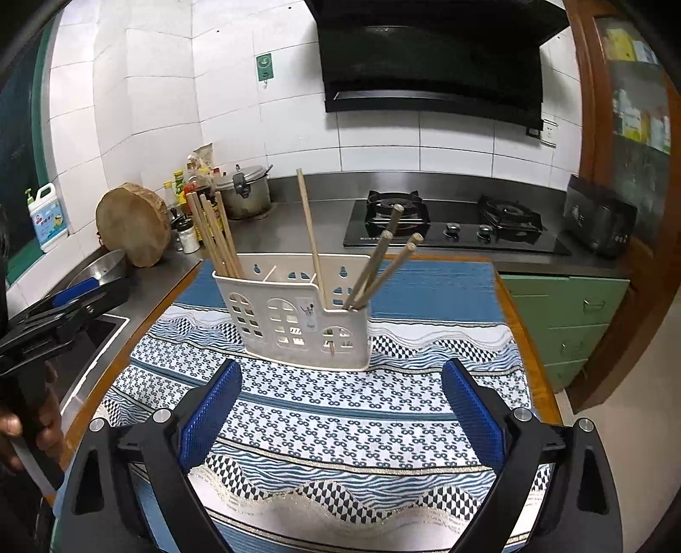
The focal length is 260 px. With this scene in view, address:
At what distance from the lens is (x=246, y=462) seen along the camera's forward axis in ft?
0.79

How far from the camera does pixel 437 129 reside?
846mm

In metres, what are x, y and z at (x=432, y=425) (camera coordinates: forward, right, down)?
(0.263, 0.108, 0.158)

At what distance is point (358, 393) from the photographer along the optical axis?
1.012 ft

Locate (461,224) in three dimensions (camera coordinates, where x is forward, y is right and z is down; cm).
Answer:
(77.8, 40.1, -21.5)

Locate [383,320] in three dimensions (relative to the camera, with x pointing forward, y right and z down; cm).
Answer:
(41.4, 7.0, 5.0)

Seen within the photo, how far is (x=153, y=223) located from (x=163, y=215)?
0.139 ft

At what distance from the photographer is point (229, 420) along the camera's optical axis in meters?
0.29

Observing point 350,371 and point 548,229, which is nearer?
point 350,371

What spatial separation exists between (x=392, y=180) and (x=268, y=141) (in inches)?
21.81

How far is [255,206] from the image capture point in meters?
0.95

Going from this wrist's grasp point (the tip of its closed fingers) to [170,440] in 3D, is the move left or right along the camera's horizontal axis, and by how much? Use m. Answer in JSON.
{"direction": "left", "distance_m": 0.053}

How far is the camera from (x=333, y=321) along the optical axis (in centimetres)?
29.2

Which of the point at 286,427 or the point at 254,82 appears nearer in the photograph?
the point at 286,427

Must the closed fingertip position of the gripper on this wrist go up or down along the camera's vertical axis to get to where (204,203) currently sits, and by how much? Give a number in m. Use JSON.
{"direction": "up", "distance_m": 0.149}

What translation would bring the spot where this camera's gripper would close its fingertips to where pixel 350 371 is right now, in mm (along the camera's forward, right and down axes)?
(211, 14, 74)

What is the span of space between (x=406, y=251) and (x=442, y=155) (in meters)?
0.96

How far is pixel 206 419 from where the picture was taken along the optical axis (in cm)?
7.4

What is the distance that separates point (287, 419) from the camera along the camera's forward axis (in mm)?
289

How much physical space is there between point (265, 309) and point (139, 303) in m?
0.52

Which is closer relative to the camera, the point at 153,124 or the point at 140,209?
the point at 140,209

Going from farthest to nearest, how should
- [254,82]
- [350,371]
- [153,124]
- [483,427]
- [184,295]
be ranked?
[254,82] → [153,124] → [184,295] → [350,371] → [483,427]

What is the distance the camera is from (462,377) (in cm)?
9.3

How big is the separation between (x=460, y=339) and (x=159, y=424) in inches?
15.21

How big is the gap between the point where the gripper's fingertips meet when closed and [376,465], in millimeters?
186

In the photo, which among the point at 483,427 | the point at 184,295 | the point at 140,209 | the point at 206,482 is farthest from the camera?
the point at 140,209

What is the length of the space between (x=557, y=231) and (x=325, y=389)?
99.2 cm
